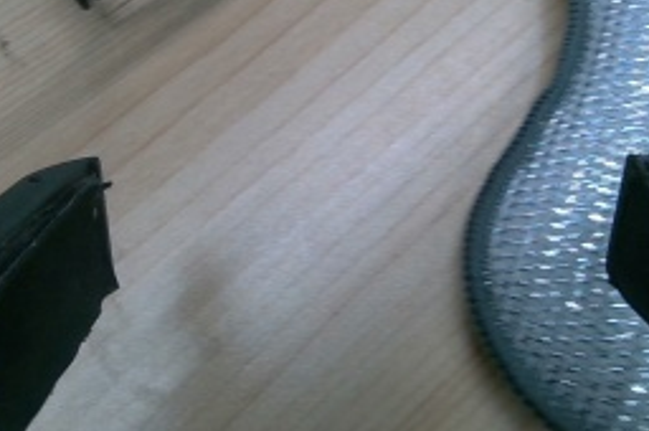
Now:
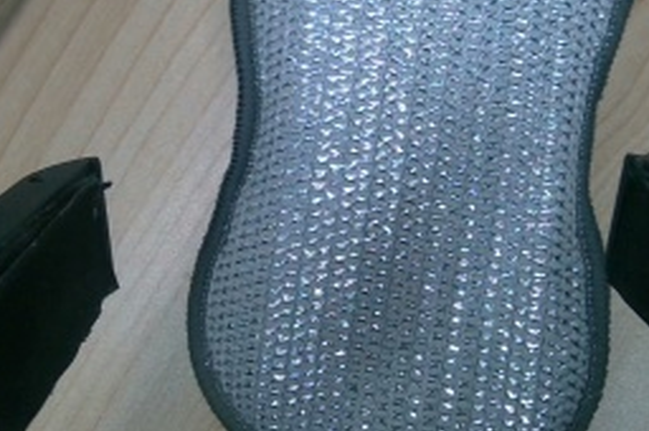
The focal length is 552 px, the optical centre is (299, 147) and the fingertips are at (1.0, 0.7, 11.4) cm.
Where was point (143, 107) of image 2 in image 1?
[442, 27]
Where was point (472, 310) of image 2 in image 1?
out of view
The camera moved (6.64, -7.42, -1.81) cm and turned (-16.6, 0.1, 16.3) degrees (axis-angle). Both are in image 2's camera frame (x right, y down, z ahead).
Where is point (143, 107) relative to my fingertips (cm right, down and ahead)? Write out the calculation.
Match in image 1: (442, 27)
Lens distortion: small
Without the rotation = (442, 27) rotated by (16.6, -0.1, -16.3) degrees = (390, -197)
Shift in y = -197 − 107 = -304 px
Pixels from centre = -197 − 147 = -344 px
Depth = (focal length × move down − pixels from centre × move ahead) ÷ shift = (552 × (-7.42) − (-344) × (-1.81)) ÷ (-304) = (-4095.84 − 622.64) ÷ (-304) = -4718.48 ÷ (-304) = 15.5 cm
Right of the camera = (x − centre x) × depth ÷ focal length = (143 − 299) × 15.5 ÷ 552 = -4.4 cm
Down from the camera = (y − centre y) × depth ÷ focal length = (107 − 147) × 15.5 ÷ 552 = -1.1 cm
From the fingertips = (right, down, depth) − fingertips = (-4.4, -1.1, 15.5) − (1.0, 0.7, 11.4) = (-5.4, -1.8, 4.1) cm
Between the fingers? no
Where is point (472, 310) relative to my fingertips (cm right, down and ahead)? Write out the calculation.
Match in image 1: out of view, so can't triangulate
Estimated depth ≈ 12.3 cm
Right of the camera = (x − centre x) × depth ÷ focal length = (472 − 299) × 12.3 ÷ 552 = 3.9 cm
Down from the camera = (y − centre y) × depth ÷ focal length = (310 − 147) × 12.3 ÷ 552 = 3.6 cm
From the fingertips = (right, down, depth) − fingertips = (3.9, 3.6, 12.3) − (1.0, 0.7, 11.4) = (2.9, 2.9, 0.9) cm
Between the fingers? no
